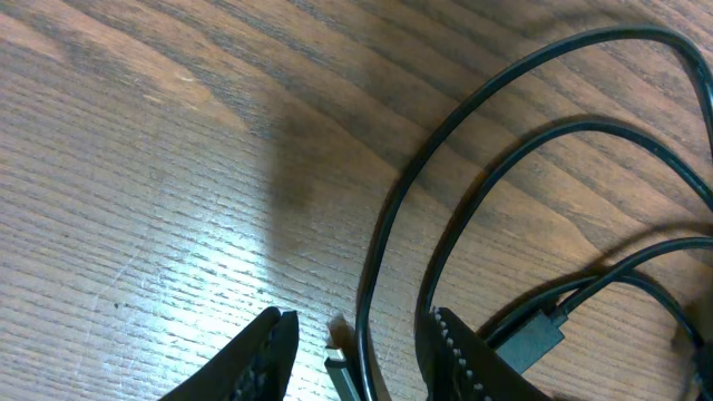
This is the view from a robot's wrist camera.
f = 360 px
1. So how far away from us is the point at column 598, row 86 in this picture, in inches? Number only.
5.4
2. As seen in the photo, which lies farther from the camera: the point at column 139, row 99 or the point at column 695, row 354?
point at column 695, row 354
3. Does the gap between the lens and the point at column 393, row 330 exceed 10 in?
No.
